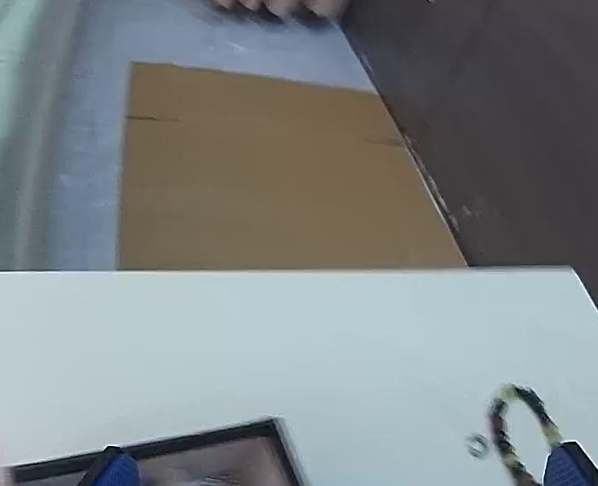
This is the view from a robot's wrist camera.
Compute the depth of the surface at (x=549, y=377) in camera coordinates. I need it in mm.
328
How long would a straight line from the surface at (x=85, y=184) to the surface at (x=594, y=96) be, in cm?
91.7
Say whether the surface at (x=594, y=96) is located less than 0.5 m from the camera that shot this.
No
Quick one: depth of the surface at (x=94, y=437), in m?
0.221
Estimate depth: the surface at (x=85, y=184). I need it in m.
0.941
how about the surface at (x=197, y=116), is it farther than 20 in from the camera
Yes
